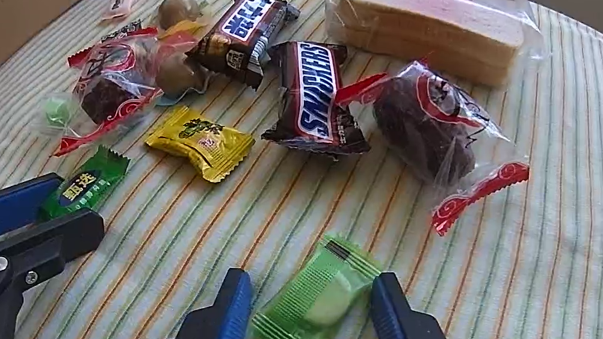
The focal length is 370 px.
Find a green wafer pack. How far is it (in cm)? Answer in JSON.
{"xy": [296, 324], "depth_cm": 11.4}
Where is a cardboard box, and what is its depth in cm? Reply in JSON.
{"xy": [18, 1], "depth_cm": 18.2}
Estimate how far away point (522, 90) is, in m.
0.180
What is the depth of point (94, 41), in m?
0.205
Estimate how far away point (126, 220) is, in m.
0.136
